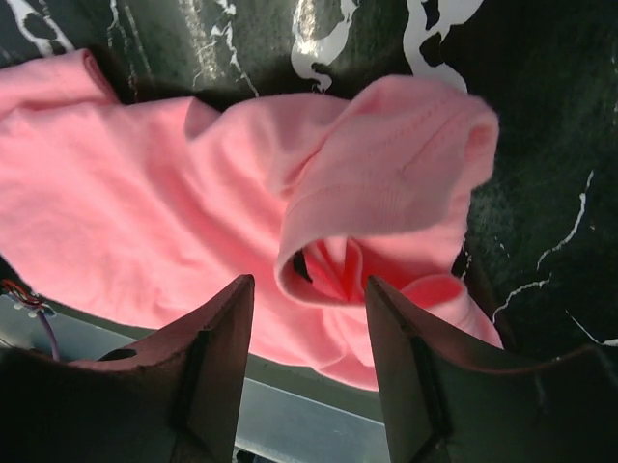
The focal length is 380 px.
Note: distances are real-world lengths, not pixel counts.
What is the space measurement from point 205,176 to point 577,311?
7.23 inches

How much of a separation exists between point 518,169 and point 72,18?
188 millimetres

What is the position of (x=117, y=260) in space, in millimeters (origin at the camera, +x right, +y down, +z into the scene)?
(-131, 17, 252)

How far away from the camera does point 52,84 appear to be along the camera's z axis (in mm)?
172

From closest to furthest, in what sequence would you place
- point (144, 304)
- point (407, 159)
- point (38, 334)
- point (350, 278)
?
point (407, 159), point (350, 278), point (144, 304), point (38, 334)

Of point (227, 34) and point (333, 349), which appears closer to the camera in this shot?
point (227, 34)

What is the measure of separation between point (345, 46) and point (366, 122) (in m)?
0.03

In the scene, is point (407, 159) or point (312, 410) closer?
point (407, 159)

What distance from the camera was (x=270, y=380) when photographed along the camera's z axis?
384 millimetres

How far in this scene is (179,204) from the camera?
186 millimetres

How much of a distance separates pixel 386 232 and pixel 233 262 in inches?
4.13

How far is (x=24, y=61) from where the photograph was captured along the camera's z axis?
183 millimetres

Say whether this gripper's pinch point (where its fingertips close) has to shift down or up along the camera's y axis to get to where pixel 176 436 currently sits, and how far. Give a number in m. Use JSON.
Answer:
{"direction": "down", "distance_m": 0.017}

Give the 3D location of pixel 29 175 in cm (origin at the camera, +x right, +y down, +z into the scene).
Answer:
(-16.0, -3.4, 21.2)

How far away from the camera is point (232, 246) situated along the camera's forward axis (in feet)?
0.63

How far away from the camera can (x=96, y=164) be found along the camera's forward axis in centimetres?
19.0

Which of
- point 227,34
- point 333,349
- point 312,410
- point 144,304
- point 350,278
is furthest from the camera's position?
point 312,410

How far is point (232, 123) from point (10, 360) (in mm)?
116

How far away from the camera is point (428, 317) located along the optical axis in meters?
0.10

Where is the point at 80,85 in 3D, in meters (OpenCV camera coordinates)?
(-0.103, -0.067, 0.167)

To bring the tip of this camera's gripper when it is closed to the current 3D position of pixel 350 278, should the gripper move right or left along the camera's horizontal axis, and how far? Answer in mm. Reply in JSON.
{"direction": "right", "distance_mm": 19}

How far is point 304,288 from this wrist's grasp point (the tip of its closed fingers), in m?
0.02

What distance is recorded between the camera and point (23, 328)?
0.61 m

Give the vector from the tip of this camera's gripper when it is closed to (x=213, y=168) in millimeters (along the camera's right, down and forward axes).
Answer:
(-39, -47, 7)

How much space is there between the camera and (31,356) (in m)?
0.04

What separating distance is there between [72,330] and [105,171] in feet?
1.37

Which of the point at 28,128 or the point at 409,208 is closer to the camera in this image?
the point at 409,208
